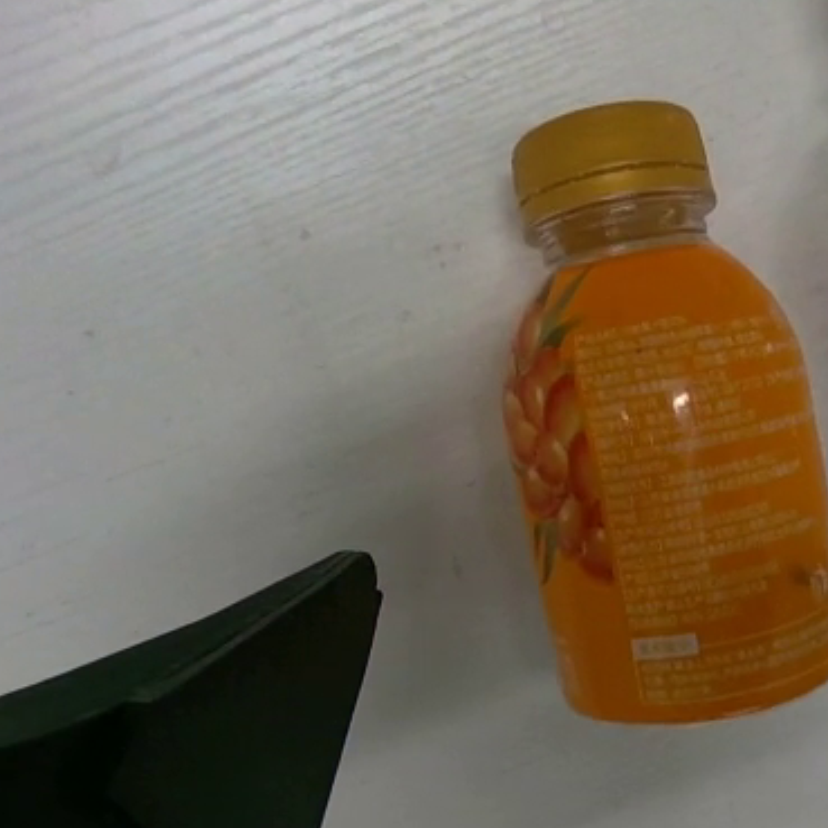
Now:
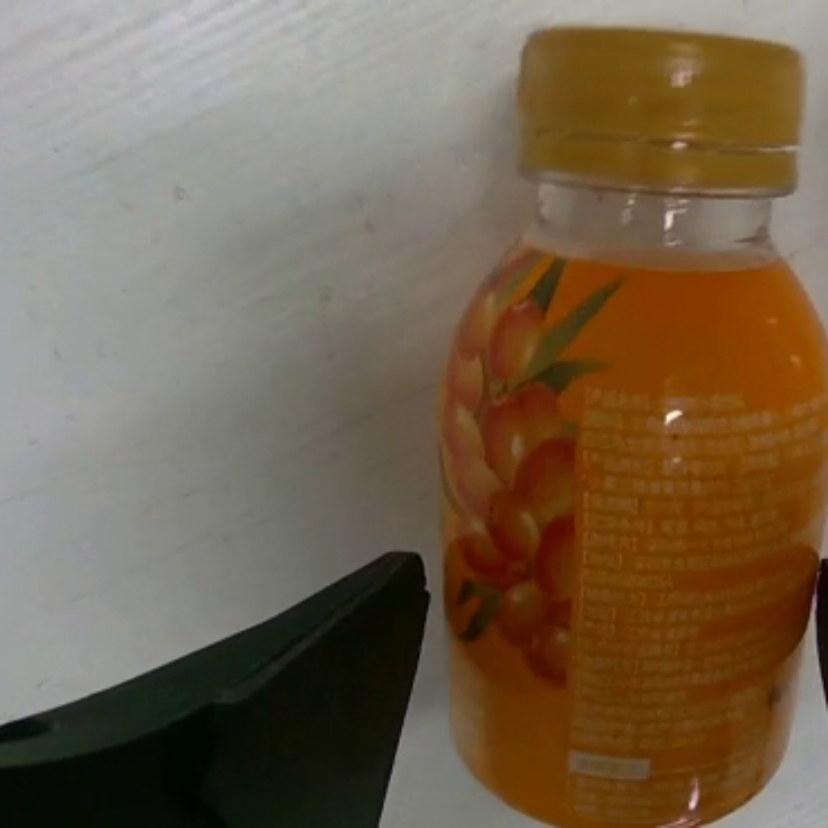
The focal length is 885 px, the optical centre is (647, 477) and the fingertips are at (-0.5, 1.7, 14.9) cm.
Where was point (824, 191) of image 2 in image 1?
[789, 261]
